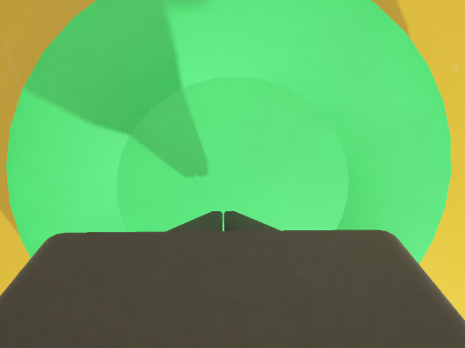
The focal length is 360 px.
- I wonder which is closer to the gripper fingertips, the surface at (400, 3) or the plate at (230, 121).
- The plate is nearer.
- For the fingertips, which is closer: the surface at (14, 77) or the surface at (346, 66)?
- The nearer one: the surface at (346, 66).
